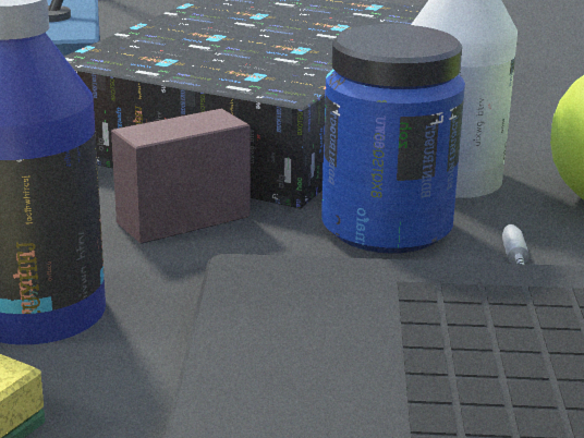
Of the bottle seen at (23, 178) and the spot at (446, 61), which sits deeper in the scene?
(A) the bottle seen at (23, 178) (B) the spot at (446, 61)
(B)

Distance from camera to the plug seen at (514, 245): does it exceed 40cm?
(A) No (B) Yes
(B)

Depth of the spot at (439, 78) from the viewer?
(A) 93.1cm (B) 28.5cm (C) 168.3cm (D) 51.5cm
(D)

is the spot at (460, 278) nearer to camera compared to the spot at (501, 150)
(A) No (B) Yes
(B)

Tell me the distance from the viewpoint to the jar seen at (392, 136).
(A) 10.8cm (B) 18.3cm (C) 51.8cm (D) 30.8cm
(C)

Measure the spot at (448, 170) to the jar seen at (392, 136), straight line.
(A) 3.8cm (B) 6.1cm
(A)

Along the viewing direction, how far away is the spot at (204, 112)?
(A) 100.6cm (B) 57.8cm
(B)

